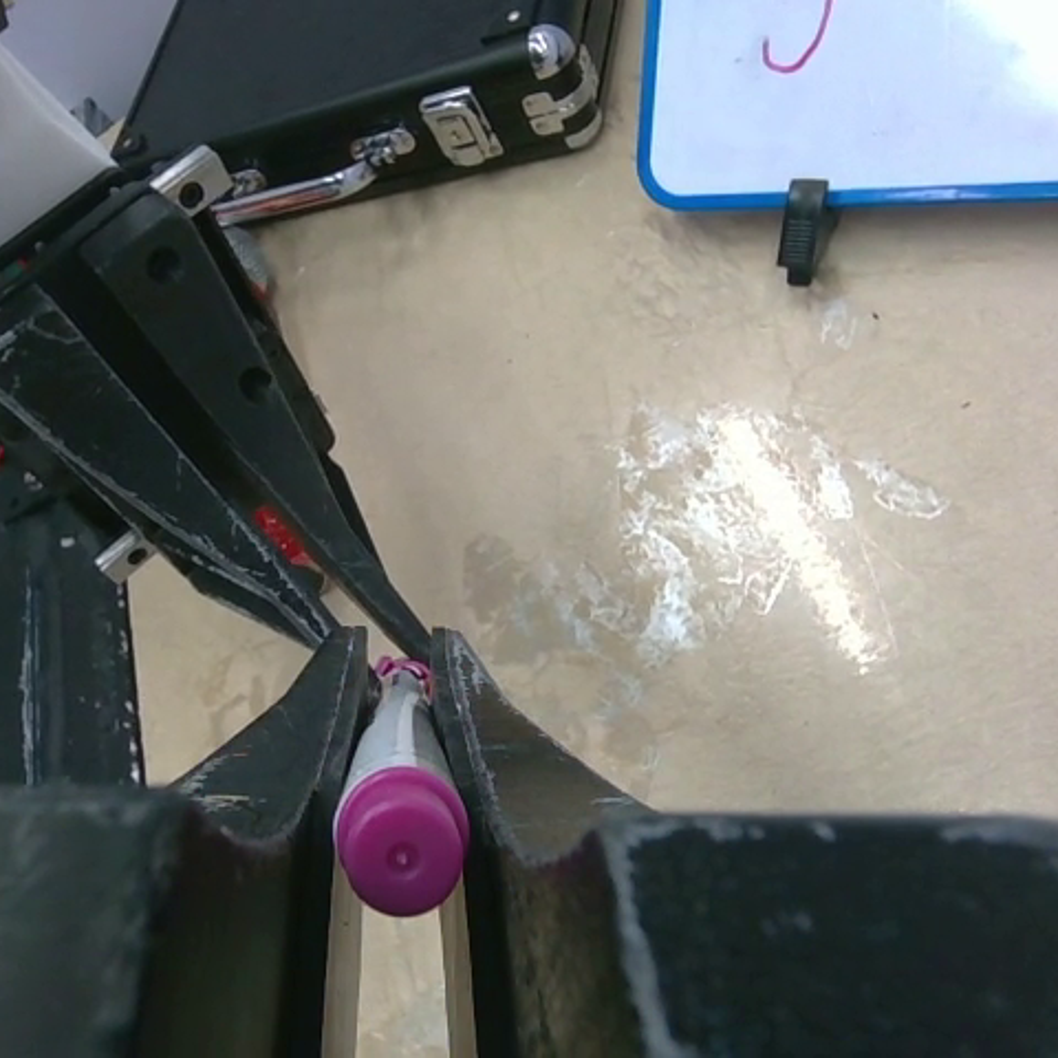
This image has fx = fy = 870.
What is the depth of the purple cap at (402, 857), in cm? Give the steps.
True span ≈ 1.3 cm
Opposite edges: (402, 768), (402, 915)
Span in pixels = 915 − 768 = 147 px
Depth = focal length × true span / span in pixels = 870 × 1.3 / 147 = 7.7 cm
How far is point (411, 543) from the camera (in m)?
0.38
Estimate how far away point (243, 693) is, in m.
0.39
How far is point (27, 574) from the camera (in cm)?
48.2
